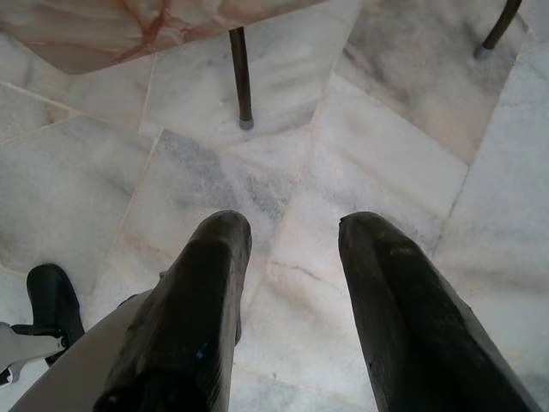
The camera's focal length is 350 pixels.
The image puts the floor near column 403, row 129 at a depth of 66 centimetres.
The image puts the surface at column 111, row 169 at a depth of 64 centimetres.
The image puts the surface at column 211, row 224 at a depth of 8 centimetres.
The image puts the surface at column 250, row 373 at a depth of 64 centimetres.
